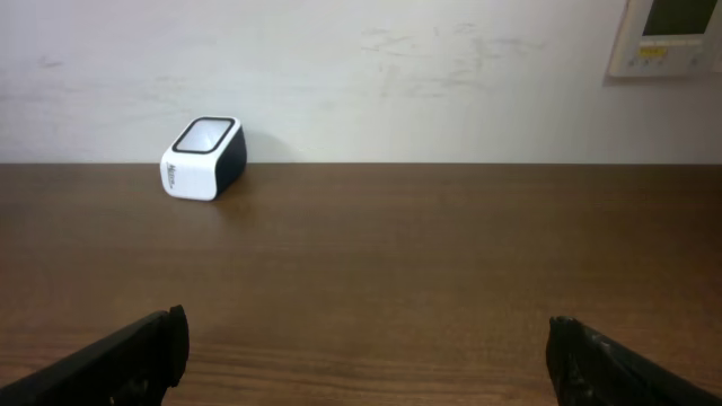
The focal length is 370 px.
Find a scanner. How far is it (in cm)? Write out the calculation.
Pixel: (203, 158)
Edges: (161, 158), (246, 158)
Size in the image = 246 − 161 = 85 px
Physical size ≈ 12.7 cm
Depth = focal length × physical size ÷ size in the image = 370 × 12.7 ÷ 85 = 55.3 cm
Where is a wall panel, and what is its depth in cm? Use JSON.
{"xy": [671, 35], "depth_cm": 54.0}
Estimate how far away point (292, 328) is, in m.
0.32
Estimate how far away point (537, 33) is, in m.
0.54
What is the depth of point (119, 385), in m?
0.07
